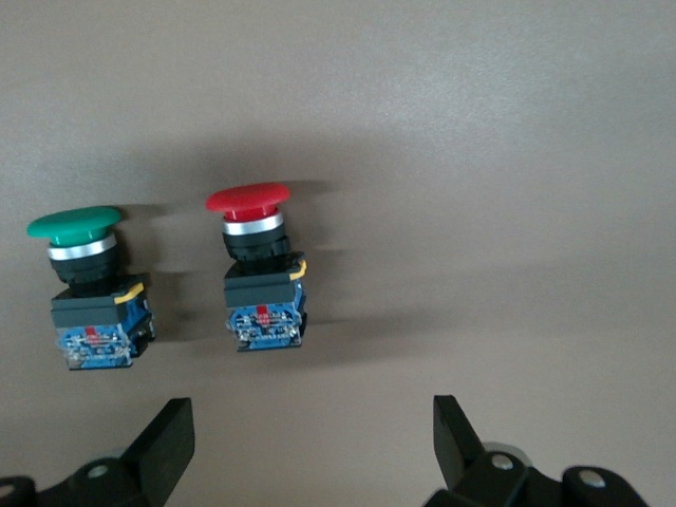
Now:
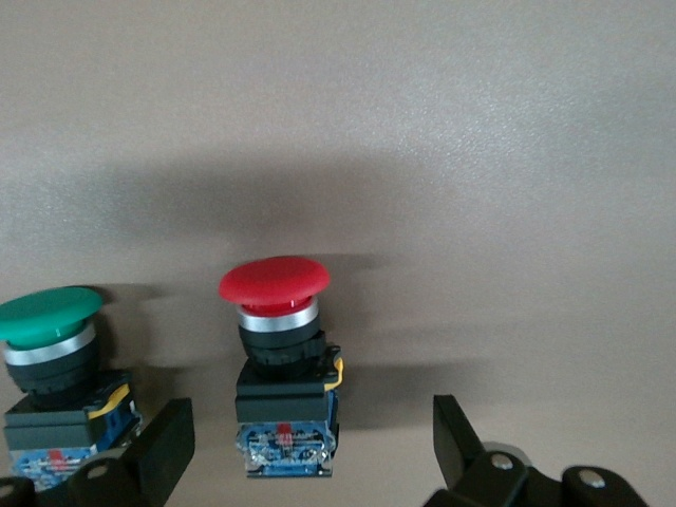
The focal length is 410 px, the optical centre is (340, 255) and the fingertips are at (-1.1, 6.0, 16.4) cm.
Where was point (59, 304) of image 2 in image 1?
[89, 215]
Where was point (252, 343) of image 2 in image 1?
[233, 244]
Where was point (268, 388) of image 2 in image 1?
[248, 279]
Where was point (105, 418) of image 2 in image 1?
[126, 306]
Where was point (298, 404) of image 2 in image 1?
[271, 290]
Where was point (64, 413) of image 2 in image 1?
[96, 298]
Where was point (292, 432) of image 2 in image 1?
[268, 313]
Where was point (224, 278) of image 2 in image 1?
[210, 195]
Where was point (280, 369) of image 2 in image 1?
[255, 264]
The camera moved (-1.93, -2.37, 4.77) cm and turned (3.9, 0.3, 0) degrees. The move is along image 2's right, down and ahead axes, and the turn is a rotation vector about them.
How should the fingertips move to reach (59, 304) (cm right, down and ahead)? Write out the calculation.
In image 1: (89, 215)
Lens distortion: small
Without the rotation = (89, 215) rotated by (-3.9, -0.3, 0) degrees = (87, 243)
Disparity in y = 243 - 304 = -61 px
Pixels from centre = 243 - 255 = -12 px
Depth = (focal length * move down - pixels from centre * move ahead) / disparity = (410 * (-2.37) - (-12) * 4.77) / (-61) = (-971.7 - (-57.24)) / (-61) = -914.46 / (-61) = 15.0 cm
Right of the camera = (x - centre x) * depth / focal length = (59 - 340) * 15.0 / 410 = -10.3 cm
Down from the camera = (y - centre y) * depth / focal length = (304 - 255) * 15.0 / 410 = 1.8 cm
Offset = (right, down, depth) - fingertips = (-10.3, 1.8, 15.0) - (-1.1, 6.0, 16.4) = (-9.2, -4.2, -1.4) cm
Would the fingertips close on that exact spot? no
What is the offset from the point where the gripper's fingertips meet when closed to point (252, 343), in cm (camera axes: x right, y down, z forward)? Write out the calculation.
In image 1: (233, 244)
Lens distortion: small
Without the rotation = (233, 244) rotated by (-3.9, -0.3, 0) degrees = (231, 272)
Disparity in y = 272 - 343 = -71 px
Pixels from centre = 272 - 255 = 17 px
Depth = (focal length * move down - pixels from centre * move ahead) / disparity = (410 * (-2.37) - 17 * 4.77) / (-71) = (-971.7 - 81.09) / (-71) = -1052.79 / (-71) = 14.8 cm
Right of the camera = (x - centre x) * depth / focal length = (252 - 340) * 14.8 / 410 = -3.2 cm
Down from the camera = (y - centre y) * depth / focal length = (343 - 255) * 14.8 / 410 = 3.2 cm
Offset = (right, down, depth) - fingertips = (-3.2, 3.2, 14.8) - (-1.1, 6.0, 16.4) = (-2.1, -2.8, -1.6) cm
Would the fingertips close on that exact spot? no
